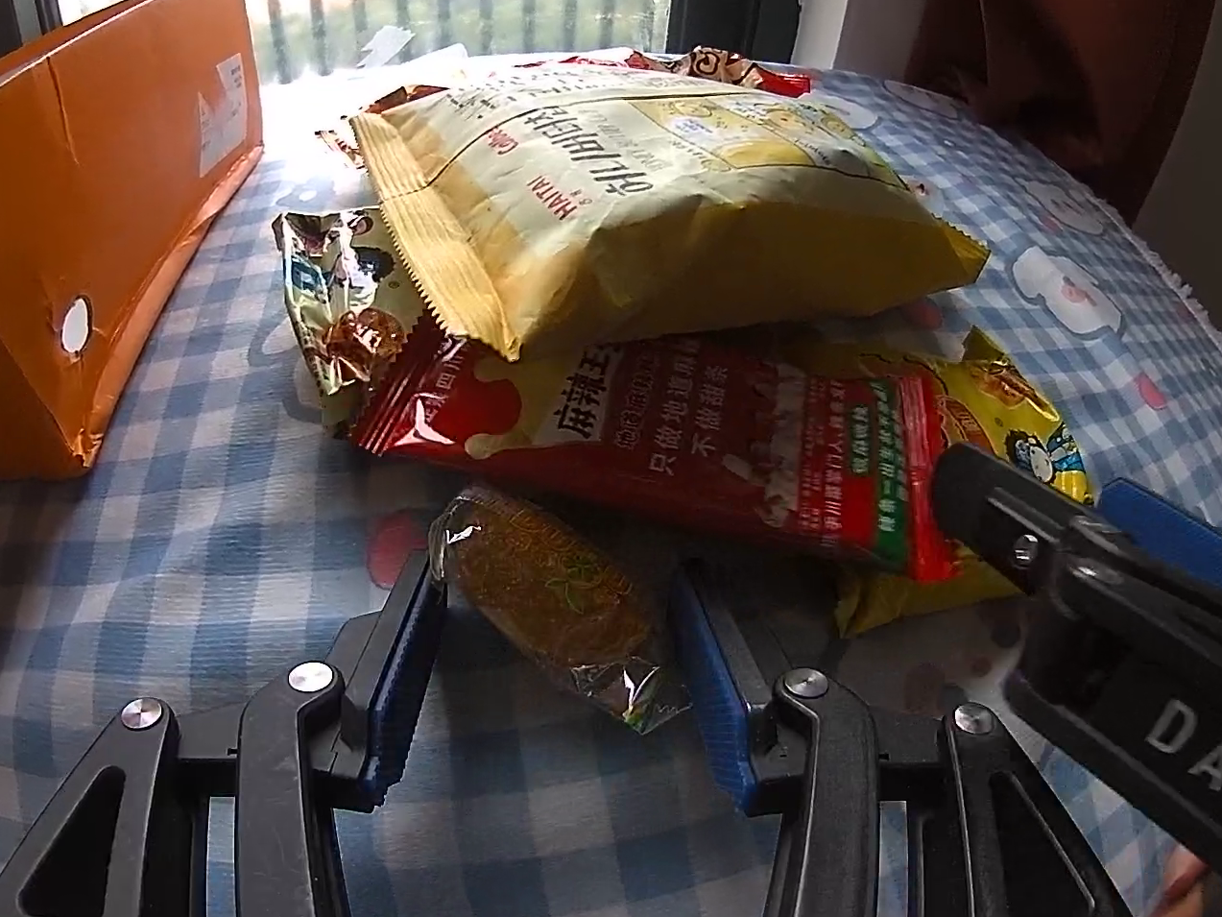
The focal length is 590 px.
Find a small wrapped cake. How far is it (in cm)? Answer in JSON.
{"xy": [549, 593], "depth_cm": 10.8}
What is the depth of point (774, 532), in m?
0.109
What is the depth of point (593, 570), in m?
0.111
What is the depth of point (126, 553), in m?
0.127
